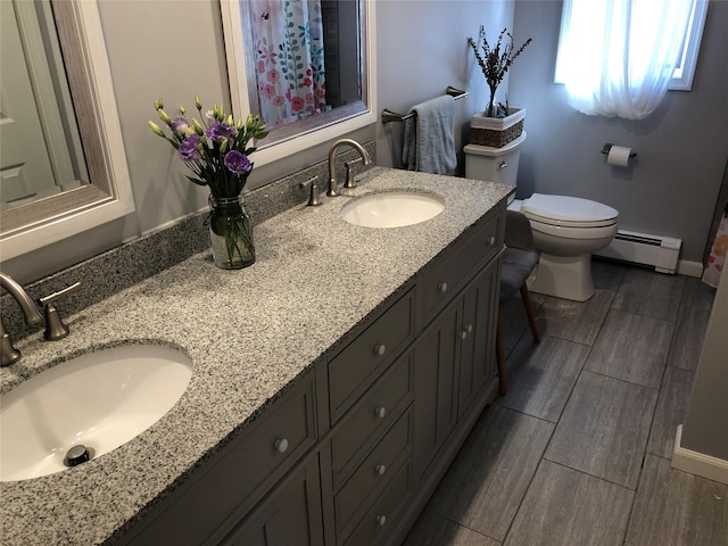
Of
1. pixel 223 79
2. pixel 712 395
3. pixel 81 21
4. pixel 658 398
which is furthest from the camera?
pixel 658 398

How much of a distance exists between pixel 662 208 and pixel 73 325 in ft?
9.57

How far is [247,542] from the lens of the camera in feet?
3.50

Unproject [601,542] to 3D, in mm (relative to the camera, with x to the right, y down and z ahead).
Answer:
(673, 763, 1748)

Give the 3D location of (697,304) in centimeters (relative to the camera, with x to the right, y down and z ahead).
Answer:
(160, 15, 295)

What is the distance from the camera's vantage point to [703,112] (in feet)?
9.58

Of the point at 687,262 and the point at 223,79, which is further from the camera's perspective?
the point at 687,262

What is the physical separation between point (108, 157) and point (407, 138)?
1.28 m

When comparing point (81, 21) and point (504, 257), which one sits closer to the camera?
point (81, 21)

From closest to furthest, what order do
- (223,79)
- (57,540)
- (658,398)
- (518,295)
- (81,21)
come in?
(57,540) → (81,21) → (223,79) → (658,398) → (518,295)

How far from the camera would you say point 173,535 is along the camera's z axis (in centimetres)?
89

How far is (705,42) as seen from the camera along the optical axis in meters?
2.80

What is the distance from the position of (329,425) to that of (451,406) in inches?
30.9

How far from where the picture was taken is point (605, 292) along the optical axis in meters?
3.08

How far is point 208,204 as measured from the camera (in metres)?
1.53

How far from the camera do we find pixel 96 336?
1.18 meters

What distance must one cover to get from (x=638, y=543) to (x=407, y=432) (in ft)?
2.43

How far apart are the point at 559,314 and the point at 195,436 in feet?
7.56

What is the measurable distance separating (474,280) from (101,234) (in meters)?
1.07

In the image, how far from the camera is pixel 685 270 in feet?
10.6

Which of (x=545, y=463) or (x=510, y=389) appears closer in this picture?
(x=545, y=463)

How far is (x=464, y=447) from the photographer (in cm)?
211

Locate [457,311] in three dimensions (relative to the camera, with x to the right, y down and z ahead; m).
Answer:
(0.27, 0.11, 1.80)
